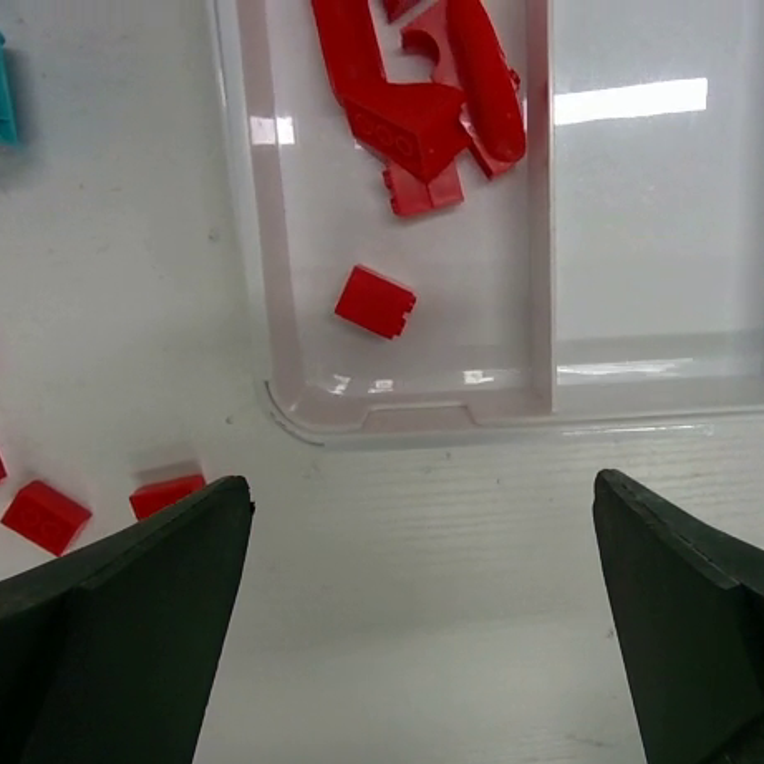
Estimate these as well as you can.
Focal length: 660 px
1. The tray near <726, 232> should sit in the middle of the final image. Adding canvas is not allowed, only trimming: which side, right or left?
left
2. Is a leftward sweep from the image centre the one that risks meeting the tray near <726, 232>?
no
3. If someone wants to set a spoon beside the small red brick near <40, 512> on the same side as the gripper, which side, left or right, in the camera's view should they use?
right
